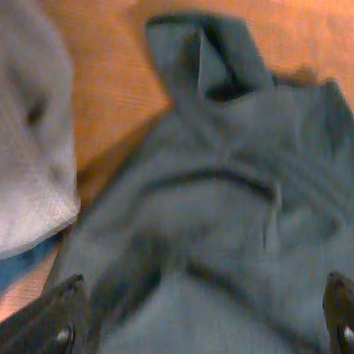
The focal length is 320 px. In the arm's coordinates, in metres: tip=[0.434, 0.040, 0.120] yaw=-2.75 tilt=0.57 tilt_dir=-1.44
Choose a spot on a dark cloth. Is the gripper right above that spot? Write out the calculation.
Dark cloth: pixel (286, 216)
Where the gripper would land: (176, 241)
Offset right in the image ≈ 0.081 m
Offset up in the image ≈ 0.018 m
Image right, in the arm's axes = (cos(yaw), sin(yaw)) = (cos(-2.75), sin(-2.75)) = (-0.924, -0.382)
Image up, in the arm's axes = (-sin(yaw), cos(yaw)) = (0.382, -0.924)
Move = offset right × image right + offset up × image up = 0.081 × (-0.924, -0.382) + 0.018 × (0.382, -0.924) = (-0.068, -0.048) m
Target = tip + move = (0.434, 0.040) + (-0.068, -0.048) = (0.366, -0.008) m
Distance to move = √((-0.068)² + (-0.048)²) = 0.083 m
Lined up (within 0.02 m)? 0.083 ≥ 0.02, so no
